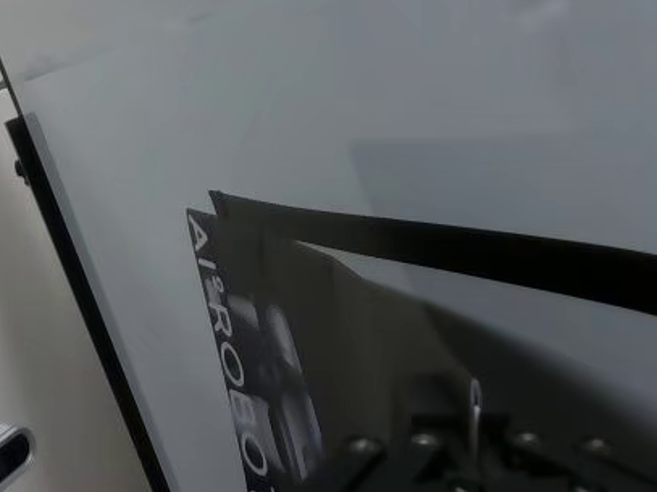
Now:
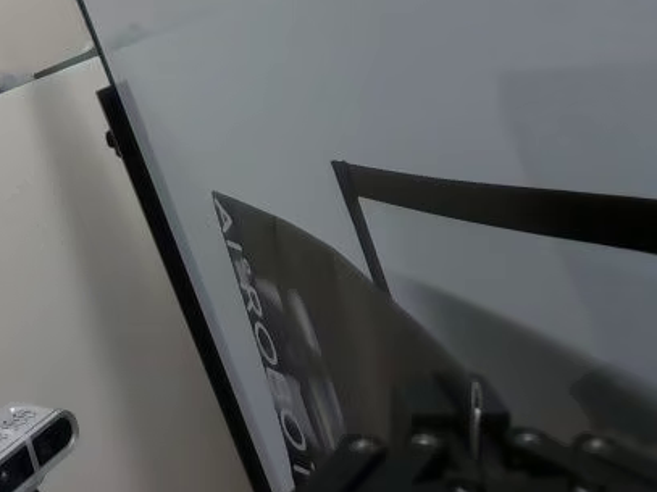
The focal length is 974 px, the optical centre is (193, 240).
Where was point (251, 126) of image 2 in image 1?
[147, 158]
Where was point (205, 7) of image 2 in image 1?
[104, 46]
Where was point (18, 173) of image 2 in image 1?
out of view
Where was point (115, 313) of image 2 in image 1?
[25, 340]
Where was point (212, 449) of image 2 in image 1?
[120, 473]
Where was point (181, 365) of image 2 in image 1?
[90, 390]
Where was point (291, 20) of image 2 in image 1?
[178, 61]
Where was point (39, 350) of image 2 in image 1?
out of view
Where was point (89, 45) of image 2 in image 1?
out of view
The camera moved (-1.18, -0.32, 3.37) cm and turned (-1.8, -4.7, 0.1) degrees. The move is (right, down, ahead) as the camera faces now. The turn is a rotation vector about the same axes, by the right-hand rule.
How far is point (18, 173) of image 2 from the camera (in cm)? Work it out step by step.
Same point in image 1: out of view, so can't triangulate
Depth by eye ≈ 110.0 cm
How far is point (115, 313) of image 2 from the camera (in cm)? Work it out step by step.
Same point in image 1: (25, 340)
Lens distortion: small
Without the rotation = (25, 340) rotated by (1.8, 4.7, -0.1) degrees = (107, 308)
Parallax in x = 107 − 115 = -8 px, too small to triangulate
Depth by eye ≈ 113.1 cm
